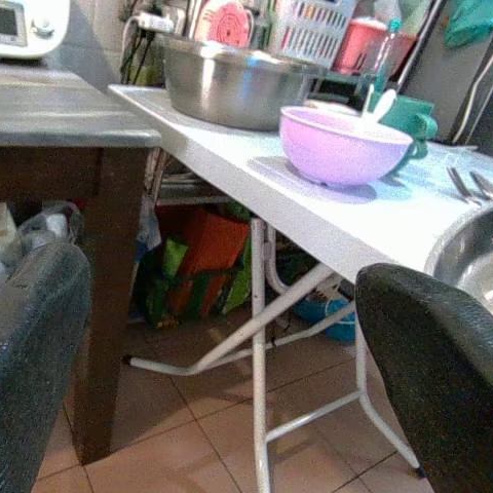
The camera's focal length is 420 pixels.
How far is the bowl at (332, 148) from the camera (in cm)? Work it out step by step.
Actual span ≈ 12.7 cm
Endpoints: (281, 138), (399, 161)
Apparent span = √((399 - 281)² + (161 - 138)²) = 120 px
Distance from the camera = focal length × actual span / apparent span = 420 × 12.7 / 120 = 44.5 cm
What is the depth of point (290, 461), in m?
0.958
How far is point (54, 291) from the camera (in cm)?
7.8
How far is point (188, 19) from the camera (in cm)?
85.2
